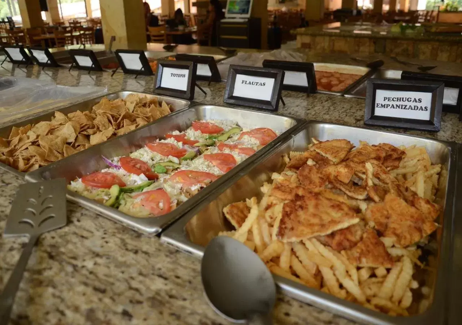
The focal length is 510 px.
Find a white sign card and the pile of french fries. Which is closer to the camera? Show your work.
White sign card: at (402, 104), depth ≈ 104.8 cm
Pile of french fries: at (336, 264), depth ≈ 67.9 cm
Depths: 67.9 < 104.8
Closer to the camera: pile of french fries
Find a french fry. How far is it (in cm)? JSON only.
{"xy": [402, 280], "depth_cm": 66.4}
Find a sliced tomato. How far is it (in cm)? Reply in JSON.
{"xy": [193, 177], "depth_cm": 89.7}
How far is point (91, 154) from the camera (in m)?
0.97
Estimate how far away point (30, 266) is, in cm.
68.0
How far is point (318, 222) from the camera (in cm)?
72.4
